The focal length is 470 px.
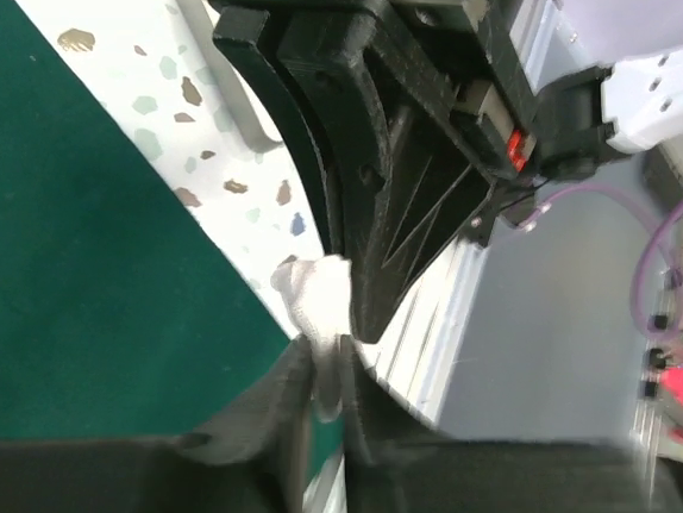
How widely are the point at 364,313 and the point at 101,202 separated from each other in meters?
0.20

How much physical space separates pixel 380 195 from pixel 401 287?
5.6 cm

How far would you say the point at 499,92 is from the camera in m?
0.14

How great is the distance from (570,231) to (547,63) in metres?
0.23

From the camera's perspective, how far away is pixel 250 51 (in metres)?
0.12

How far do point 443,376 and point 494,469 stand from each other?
0.44 m

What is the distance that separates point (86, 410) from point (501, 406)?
0.40 metres

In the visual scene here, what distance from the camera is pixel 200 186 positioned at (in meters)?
0.33

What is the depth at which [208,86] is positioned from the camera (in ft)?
1.09

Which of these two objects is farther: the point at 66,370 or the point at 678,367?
the point at 678,367

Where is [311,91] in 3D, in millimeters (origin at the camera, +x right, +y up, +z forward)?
(-8, 42, 118)

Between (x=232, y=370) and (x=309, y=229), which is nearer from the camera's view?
(x=232, y=370)

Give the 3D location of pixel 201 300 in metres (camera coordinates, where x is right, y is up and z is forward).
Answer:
(-0.095, -0.030, 0.317)

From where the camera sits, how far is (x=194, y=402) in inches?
12.15

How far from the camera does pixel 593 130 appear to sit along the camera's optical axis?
393mm

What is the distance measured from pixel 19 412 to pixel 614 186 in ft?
2.52

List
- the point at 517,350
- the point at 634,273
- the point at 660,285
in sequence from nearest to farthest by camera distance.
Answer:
1. the point at 517,350
2. the point at 634,273
3. the point at 660,285

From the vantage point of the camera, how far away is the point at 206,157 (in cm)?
32.8

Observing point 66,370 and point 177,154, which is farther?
point 177,154

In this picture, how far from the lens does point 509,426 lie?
50.3 centimetres

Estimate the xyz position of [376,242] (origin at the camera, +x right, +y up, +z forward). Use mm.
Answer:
(12, 5, 157)

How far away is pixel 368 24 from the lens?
10.0 centimetres

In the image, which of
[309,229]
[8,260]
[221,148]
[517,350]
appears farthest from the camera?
[517,350]
